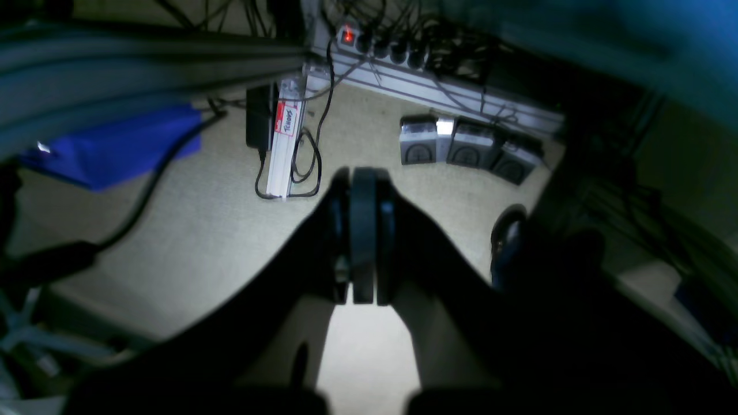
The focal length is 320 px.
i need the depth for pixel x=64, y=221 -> 111.0 cm
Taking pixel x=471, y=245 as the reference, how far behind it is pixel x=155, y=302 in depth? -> 22.1 cm
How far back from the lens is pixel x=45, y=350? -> 122.8 cm
